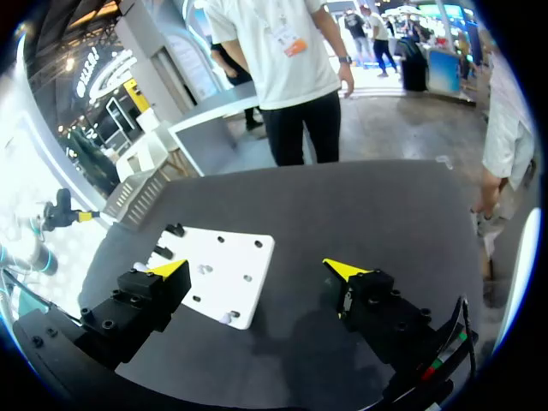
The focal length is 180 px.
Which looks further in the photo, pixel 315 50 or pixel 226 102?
pixel 226 102

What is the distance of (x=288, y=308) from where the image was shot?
0.216 metres

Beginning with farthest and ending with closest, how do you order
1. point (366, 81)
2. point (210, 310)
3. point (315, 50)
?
point (366, 81) → point (315, 50) → point (210, 310)

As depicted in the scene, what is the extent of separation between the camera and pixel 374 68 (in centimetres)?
196.1

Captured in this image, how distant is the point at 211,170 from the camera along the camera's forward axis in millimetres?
2001

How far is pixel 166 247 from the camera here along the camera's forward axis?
34.4cm

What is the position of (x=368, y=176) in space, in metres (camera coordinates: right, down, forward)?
(0.201, -0.046, 0.306)

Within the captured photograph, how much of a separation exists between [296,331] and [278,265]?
0.109 meters

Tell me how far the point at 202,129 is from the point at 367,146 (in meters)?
1.692

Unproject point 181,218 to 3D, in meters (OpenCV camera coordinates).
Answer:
(-0.213, 0.048, 0.437)

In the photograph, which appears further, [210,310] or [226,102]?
[226,102]

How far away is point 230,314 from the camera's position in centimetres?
21.0

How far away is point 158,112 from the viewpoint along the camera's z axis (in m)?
2.596

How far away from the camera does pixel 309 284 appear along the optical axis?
0.751ft

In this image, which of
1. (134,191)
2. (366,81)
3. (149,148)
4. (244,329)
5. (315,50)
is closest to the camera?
(244,329)

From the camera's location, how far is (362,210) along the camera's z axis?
268mm

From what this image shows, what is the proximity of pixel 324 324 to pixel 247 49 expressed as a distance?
801 millimetres

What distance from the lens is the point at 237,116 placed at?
301.8 cm

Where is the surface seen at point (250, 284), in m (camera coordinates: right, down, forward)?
(-0.021, 0.129, 0.256)

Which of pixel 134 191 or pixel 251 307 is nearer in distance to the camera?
pixel 251 307

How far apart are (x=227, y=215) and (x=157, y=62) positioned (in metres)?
3.518

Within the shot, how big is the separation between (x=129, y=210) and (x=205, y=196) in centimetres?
27.4

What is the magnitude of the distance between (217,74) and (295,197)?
3.427 metres
